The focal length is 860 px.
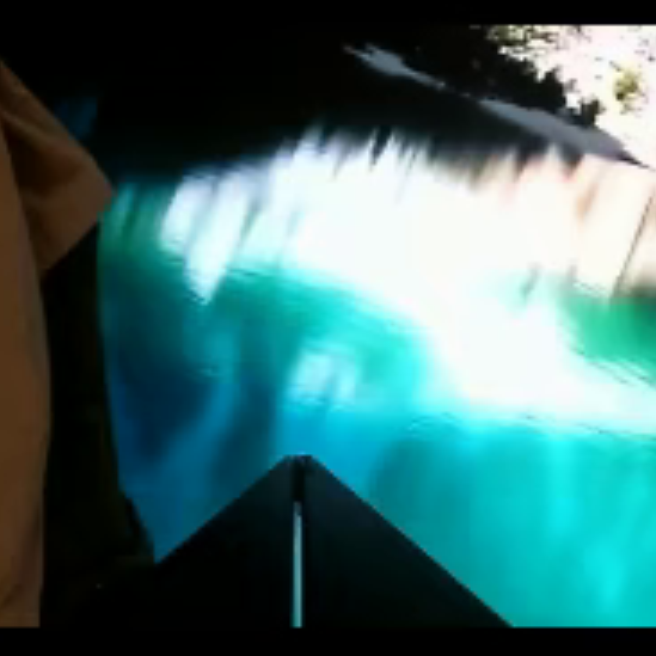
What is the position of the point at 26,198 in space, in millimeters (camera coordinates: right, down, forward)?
(-143, -61, 401)

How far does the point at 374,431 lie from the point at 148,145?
0.631 ft

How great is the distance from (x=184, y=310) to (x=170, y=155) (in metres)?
0.082

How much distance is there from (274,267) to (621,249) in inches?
7.05

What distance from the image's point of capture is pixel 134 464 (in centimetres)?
45.4

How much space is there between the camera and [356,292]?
0.453m

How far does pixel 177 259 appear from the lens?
1.483 feet

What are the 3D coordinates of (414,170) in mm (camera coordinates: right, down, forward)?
(44, -82, 452)

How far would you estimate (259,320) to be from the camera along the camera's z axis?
1.490ft

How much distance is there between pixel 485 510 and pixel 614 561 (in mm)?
70

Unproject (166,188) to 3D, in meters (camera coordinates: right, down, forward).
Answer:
(-0.085, -0.074, 0.451)

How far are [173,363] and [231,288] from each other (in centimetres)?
5.0

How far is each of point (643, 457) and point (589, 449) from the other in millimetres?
27

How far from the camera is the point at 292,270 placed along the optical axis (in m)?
0.453

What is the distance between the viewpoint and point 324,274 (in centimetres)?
45.3

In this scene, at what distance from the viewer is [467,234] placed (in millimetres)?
452

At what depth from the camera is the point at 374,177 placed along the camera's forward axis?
452 millimetres

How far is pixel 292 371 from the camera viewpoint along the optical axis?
45.4 centimetres
